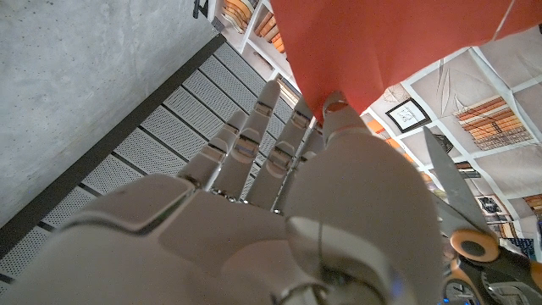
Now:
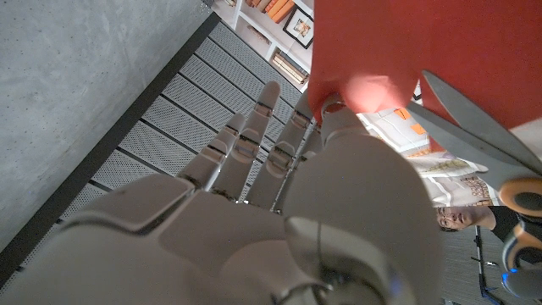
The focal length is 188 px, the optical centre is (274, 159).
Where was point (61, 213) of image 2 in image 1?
[44, 215]
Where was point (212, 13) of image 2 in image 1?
[219, 34]
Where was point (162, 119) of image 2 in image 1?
[159, 127]
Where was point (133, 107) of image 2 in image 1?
[133, 113]
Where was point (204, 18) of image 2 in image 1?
[210, 37]
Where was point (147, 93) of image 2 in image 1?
[149, 102]
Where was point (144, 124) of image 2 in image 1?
[141, 131]
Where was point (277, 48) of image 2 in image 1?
[279, 74]
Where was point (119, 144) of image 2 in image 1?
[115, 149]
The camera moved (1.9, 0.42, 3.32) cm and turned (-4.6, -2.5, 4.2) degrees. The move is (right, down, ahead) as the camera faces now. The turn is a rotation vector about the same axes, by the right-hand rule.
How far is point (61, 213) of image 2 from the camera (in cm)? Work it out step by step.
Match in image 1: (44, 215)
Lens distortion: small
Corrected for the turn = (44, 215) rotated by (4.6, 2.5, -4.2) degrees = (72, 212)
Parallax in x = 72 - 61 = 11 px
Pixels from centre = 72 - 274 = -202 px
Depth = (focal length * move right - pixels from centre * move ahead) / parallax = (188 * 1.9 - (-202) * 3.32) / 11 = (357.2 - (-670.64)) / 11 = 1027.84 / 11 = 93.4 cm
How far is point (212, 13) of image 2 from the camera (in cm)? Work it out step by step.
Match in image 1: (219, 34)
Lens distortion: small, but non-square pixels can throw off triangulation
Depth ~ 153.0 cm
